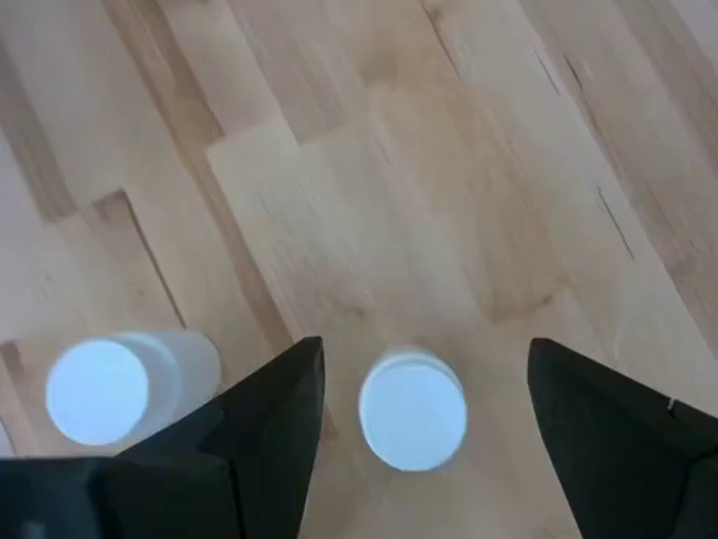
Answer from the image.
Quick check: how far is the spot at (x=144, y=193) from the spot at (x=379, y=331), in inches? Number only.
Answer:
5.3
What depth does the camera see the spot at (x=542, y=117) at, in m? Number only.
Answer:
0.238
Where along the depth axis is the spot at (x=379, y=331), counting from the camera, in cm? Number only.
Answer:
23.3
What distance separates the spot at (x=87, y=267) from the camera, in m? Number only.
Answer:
0.243
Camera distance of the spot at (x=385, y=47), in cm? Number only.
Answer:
24.5
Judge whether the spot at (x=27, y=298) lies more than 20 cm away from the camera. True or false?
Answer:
true
